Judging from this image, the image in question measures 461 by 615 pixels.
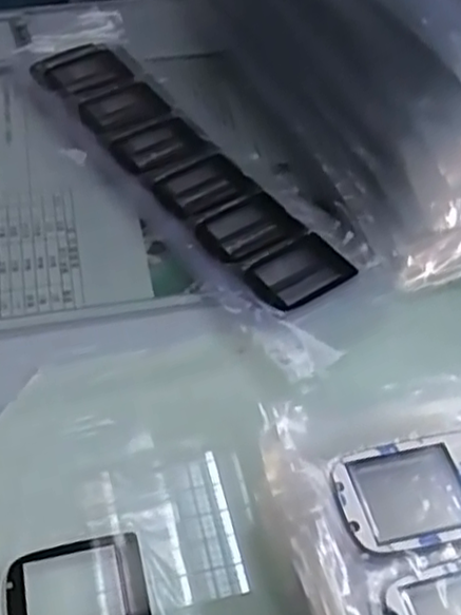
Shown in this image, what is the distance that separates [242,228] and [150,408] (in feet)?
0.386

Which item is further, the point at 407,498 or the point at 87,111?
the point at 87,111

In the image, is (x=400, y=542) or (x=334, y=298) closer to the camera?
(x=400, y=542)

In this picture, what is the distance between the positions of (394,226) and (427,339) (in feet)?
0.192

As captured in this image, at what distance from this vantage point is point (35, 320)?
1.179ft

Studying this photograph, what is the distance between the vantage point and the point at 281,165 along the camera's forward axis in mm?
455

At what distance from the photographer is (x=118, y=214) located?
40.9cm

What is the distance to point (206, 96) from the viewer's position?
0.489 meters

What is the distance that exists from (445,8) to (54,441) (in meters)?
0.259

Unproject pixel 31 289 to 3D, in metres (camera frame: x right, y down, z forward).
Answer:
(-0.101, -0.009, 0.369)

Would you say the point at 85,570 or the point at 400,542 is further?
the point at 85,570

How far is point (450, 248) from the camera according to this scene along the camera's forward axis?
0.384 metres

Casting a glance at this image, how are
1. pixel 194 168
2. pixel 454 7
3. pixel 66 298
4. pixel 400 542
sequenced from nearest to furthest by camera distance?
pixel 400 542
pixel 454 7
pixel 66 298
pixel 194 168

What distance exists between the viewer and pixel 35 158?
0.436m

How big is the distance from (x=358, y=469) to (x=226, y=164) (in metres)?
0.229

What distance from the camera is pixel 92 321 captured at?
1.190 feet

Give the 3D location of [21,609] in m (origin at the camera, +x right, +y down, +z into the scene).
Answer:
(-0.077, 0.111, 0.269)

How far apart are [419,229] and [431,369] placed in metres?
0.069

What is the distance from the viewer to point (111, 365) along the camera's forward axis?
0.345 meters

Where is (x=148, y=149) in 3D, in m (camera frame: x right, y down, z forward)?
(-0.049, -0.094, 0.433)

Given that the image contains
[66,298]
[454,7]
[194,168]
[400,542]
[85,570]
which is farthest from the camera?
[194,168]

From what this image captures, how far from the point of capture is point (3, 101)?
467 mm
